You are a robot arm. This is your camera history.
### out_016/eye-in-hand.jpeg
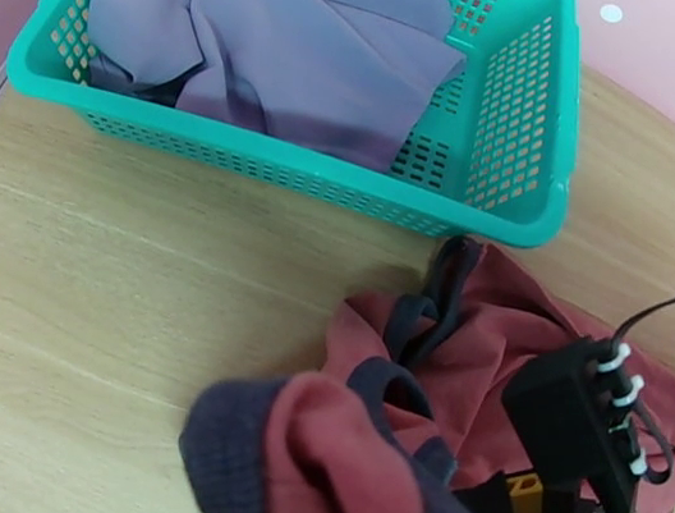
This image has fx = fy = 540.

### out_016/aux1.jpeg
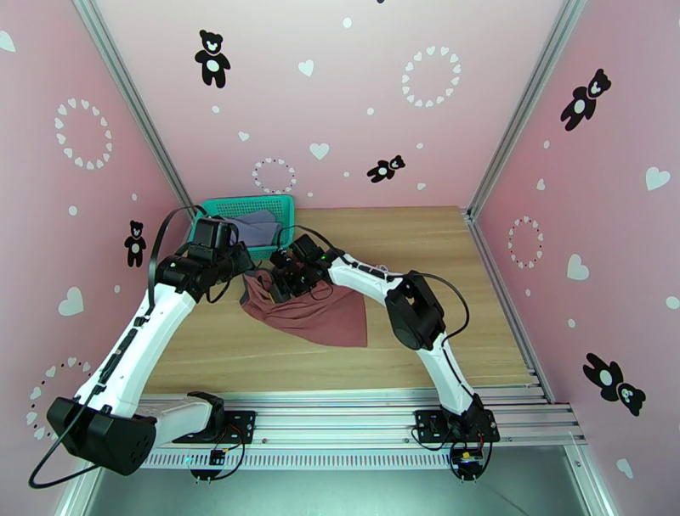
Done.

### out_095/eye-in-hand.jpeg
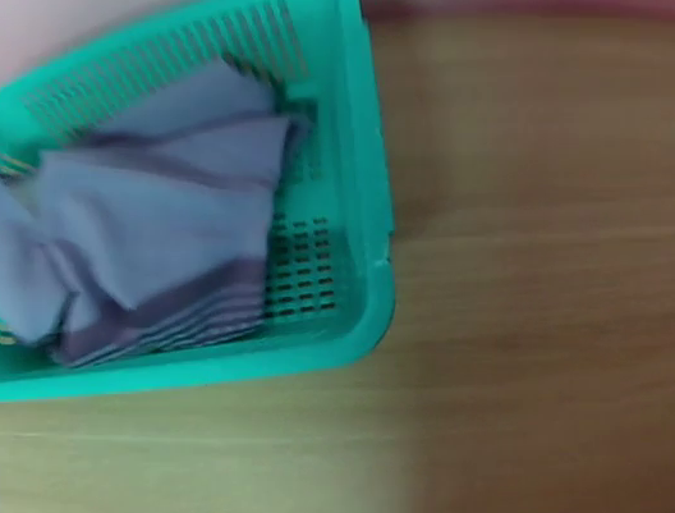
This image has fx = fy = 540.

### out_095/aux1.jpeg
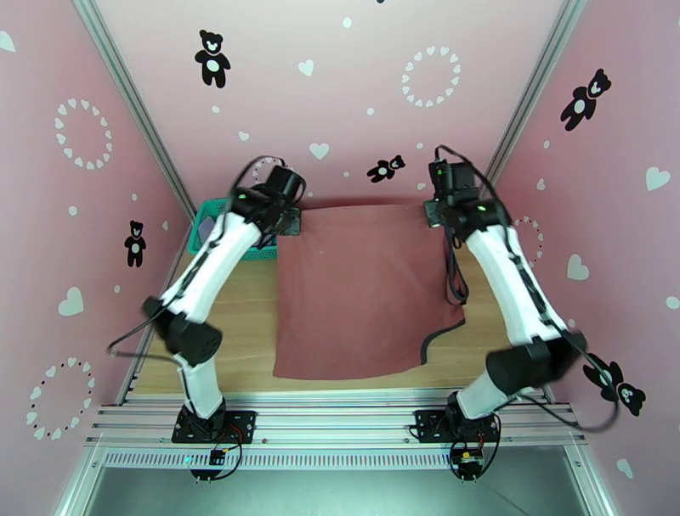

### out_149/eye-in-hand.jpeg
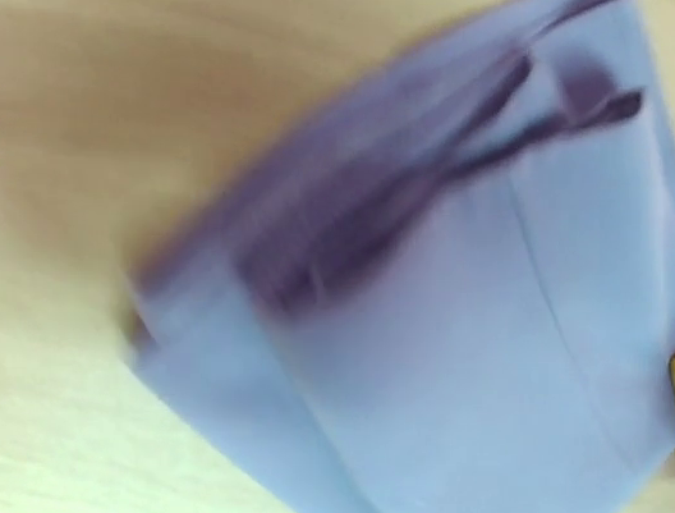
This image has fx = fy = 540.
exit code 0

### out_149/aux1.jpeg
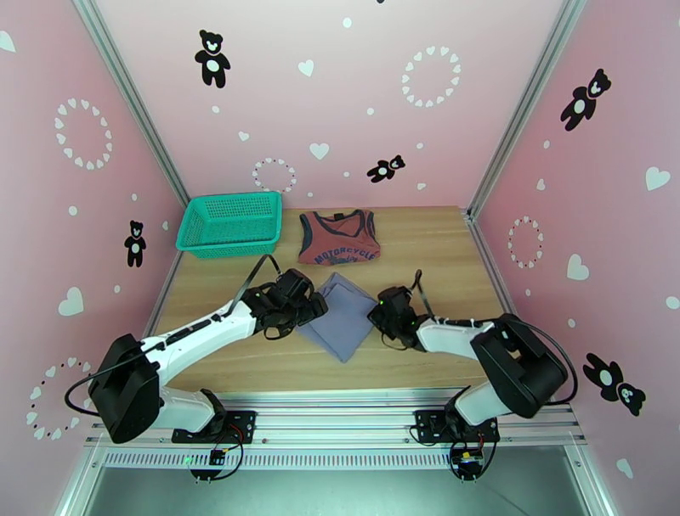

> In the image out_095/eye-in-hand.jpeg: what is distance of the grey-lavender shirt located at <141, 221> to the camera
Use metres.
The camera is 0.364 m from the grey-lavender shirt located at <141, 221>.
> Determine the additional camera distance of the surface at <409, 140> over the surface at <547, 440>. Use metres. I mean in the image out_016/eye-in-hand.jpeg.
Just about 0.226 m.
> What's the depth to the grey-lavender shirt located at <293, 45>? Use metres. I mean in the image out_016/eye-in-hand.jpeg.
I'd estimate 0.344 m.
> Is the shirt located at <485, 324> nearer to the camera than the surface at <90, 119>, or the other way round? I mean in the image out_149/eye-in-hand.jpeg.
The nearer one is the surface at <90, 119>.
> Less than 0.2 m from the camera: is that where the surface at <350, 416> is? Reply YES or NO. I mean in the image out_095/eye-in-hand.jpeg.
NO.
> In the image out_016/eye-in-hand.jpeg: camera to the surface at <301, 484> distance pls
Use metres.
I'd say 0.069 m.
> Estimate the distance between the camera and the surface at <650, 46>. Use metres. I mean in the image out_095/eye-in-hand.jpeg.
I'd estimate 0.385 m.
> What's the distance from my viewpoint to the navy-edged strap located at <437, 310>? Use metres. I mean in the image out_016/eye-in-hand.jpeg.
Approximately 0.339 m.
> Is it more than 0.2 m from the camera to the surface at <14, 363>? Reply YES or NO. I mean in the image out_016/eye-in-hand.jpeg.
YES.
